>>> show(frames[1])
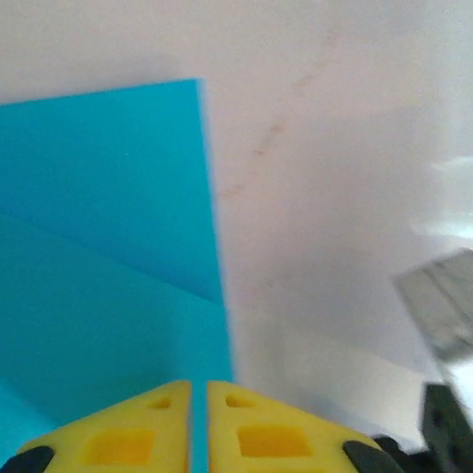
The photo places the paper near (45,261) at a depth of 87 millimetres.
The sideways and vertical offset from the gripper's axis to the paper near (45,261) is 33 millimetres to the left and 32 millimetres up.
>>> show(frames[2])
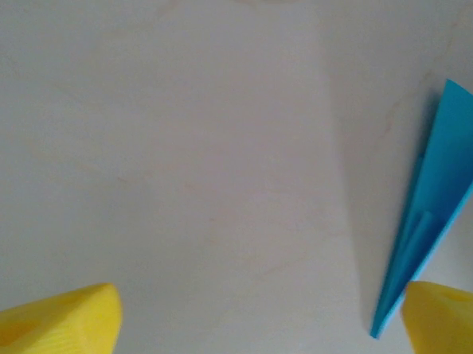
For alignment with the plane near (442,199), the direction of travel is right.
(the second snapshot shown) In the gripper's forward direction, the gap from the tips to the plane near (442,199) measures 134 millimetres.
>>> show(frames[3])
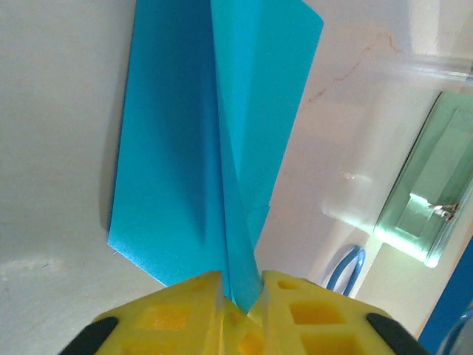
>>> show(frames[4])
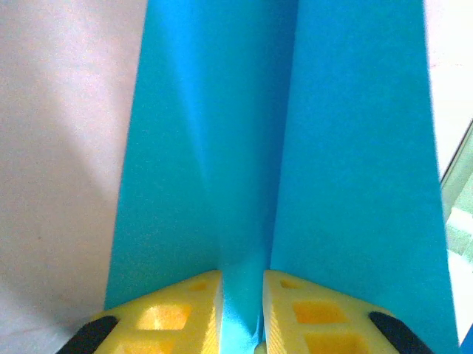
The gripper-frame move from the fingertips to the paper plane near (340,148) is 23 millimetres to the right, 48 millimetres up and 3 millimetres back.
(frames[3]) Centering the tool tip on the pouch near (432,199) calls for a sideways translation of 267 millimetres to the right.
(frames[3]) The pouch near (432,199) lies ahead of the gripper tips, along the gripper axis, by 277 millimetres.
